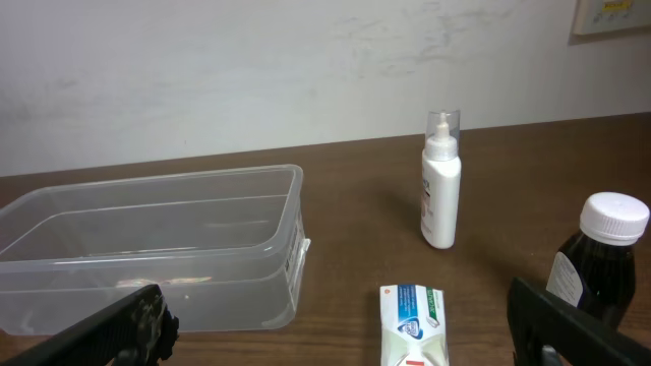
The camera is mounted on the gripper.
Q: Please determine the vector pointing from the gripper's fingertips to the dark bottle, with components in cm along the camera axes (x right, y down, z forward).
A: (17.4, 2.9, 11.7)
